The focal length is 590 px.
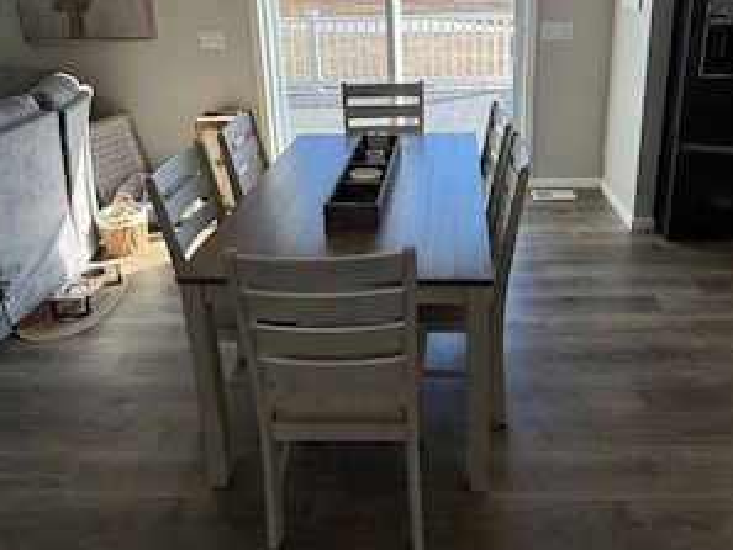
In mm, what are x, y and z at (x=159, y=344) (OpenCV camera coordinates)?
(-897, 255, 2837)

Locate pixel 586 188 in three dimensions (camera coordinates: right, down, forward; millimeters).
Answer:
(1558, -636, 4006)

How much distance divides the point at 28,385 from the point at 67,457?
524 mm

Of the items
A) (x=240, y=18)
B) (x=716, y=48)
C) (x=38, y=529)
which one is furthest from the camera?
(x=240, y=18)

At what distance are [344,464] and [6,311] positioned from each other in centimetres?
179

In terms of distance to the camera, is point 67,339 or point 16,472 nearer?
point 16,472

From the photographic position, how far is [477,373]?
1786 mm

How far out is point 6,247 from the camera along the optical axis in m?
2.86

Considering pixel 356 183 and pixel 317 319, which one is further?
pixel 356 183

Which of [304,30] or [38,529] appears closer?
[38,529]

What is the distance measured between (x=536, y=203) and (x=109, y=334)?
2592mm

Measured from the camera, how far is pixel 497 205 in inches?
82.9

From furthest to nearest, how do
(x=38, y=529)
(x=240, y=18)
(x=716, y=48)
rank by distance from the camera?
(x=240, y=18) > (x=716, y=48) > (x=38, y=529)

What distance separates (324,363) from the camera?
5.33 ft

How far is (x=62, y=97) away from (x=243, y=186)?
50.2 inches

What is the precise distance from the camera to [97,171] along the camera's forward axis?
151 inches

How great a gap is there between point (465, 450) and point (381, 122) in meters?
1.91

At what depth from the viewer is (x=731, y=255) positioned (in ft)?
10.2

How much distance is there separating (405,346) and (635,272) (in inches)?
77.9

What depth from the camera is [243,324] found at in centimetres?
157

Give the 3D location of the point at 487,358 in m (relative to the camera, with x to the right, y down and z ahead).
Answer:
(0.36, 0.22, 1.78)

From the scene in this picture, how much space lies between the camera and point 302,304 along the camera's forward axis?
1.48 m

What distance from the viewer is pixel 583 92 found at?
3.75 m
